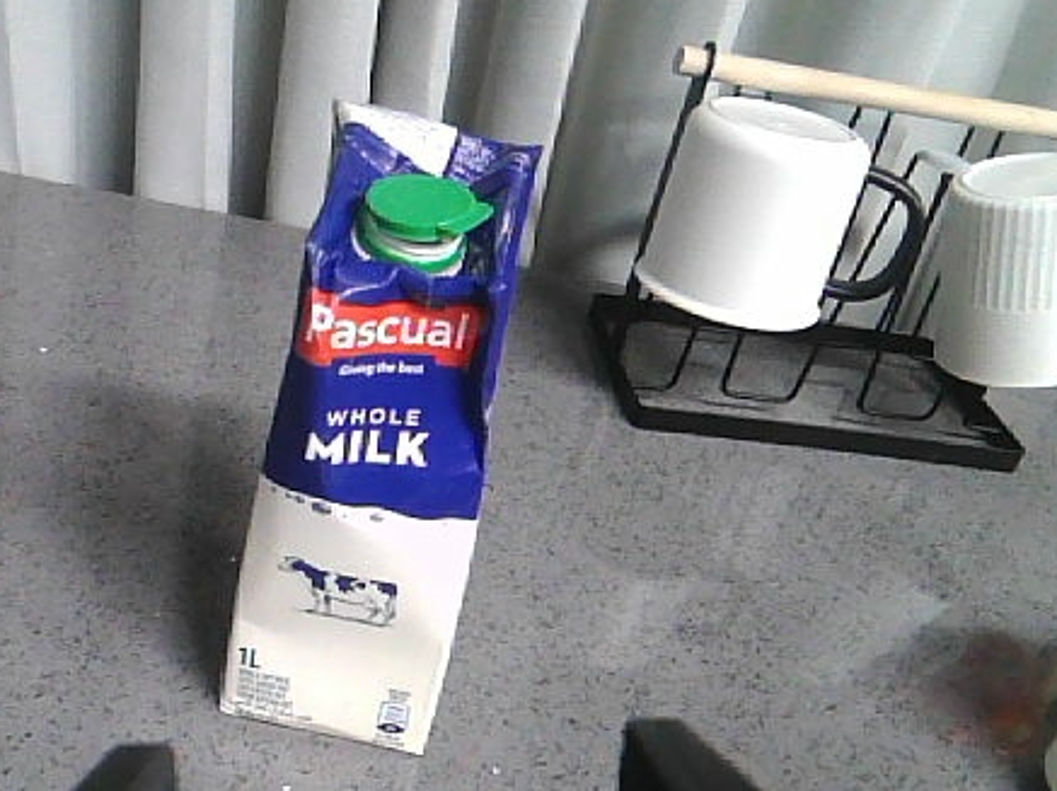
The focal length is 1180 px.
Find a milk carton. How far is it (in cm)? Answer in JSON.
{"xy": [359, 555], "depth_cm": 36.5}
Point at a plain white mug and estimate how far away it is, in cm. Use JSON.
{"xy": [765, 180], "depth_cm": 55.1}
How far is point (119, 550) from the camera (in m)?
0.480
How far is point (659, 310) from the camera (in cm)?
73.4
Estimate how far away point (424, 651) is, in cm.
39.2
